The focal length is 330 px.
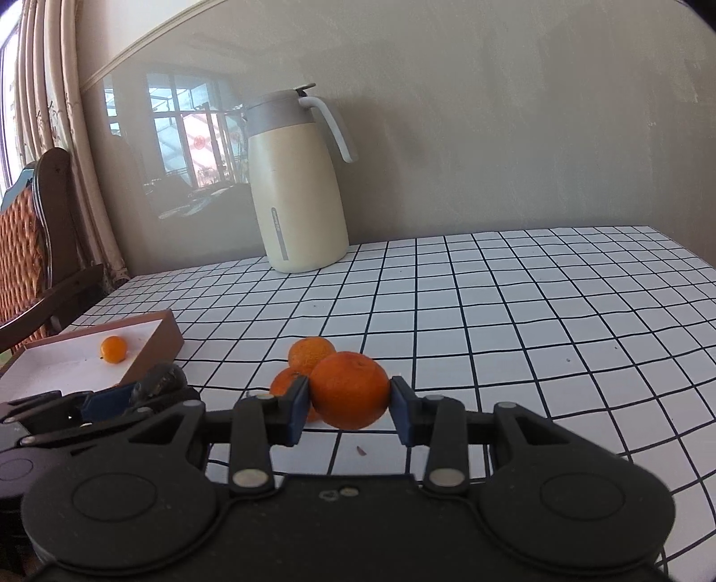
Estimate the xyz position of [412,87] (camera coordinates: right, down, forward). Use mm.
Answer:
(100, -350, 455)

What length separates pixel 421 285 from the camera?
15.20 inches

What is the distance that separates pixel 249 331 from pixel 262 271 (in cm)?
19.0

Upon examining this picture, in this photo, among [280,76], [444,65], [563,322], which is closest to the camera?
[563,322]

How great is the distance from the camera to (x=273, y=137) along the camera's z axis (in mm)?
413

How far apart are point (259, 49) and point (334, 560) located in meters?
0.670

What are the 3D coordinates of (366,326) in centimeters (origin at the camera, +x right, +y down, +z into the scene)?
(1.5, 2.2, 33.2)

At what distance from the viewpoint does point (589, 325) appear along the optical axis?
252mm

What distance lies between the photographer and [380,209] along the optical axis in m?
0.560

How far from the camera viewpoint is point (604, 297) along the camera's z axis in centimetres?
28.5

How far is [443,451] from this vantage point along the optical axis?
0.067 m

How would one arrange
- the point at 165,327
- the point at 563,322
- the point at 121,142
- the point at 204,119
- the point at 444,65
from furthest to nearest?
the point at 121,142, the point at 204,119, the point at 444,65, the point at 165,327, the point at 563,322

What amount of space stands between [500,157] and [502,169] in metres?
0.021

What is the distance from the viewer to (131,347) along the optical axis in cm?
35.3

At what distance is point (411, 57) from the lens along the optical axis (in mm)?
429

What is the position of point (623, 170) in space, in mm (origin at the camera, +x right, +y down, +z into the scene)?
(496, -243, 421)

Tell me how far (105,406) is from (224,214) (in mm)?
537

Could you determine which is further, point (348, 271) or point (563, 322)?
point (348, 271)

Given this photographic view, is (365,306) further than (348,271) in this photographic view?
No

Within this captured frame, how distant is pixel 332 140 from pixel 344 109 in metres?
0.063

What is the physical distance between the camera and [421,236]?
0.566 m

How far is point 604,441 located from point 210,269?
2.104ft

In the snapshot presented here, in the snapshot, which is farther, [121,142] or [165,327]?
[121,142]
